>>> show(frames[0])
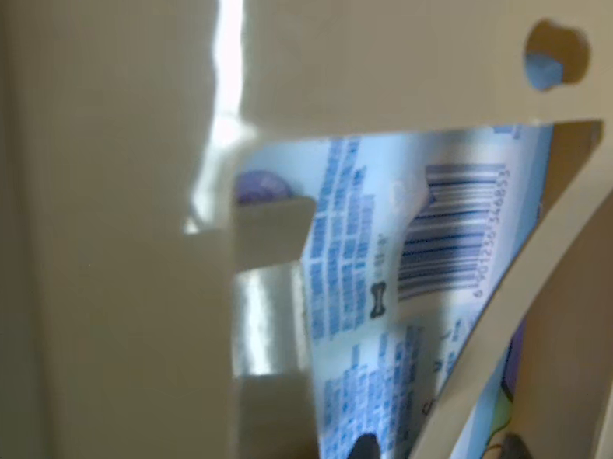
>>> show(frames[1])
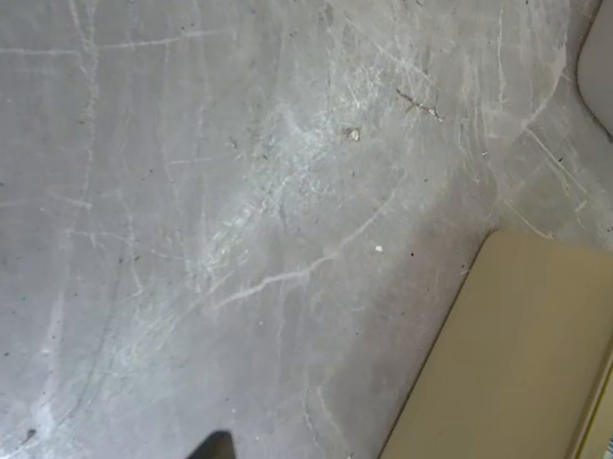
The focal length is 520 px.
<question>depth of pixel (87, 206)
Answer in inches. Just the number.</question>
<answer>7.7</answer>
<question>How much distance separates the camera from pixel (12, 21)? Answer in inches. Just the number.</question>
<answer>7.0</answer>
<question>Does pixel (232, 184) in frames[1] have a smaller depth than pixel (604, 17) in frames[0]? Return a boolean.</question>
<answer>false</answer>
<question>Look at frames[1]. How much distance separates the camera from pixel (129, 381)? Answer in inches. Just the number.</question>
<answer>8.3</answer>
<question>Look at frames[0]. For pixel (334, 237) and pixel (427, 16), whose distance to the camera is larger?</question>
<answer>pixel (334, 237)</answer>
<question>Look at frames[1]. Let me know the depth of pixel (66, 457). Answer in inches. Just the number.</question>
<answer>8.2</answer>
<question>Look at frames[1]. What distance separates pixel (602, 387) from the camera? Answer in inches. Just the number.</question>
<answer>7.0</answer>
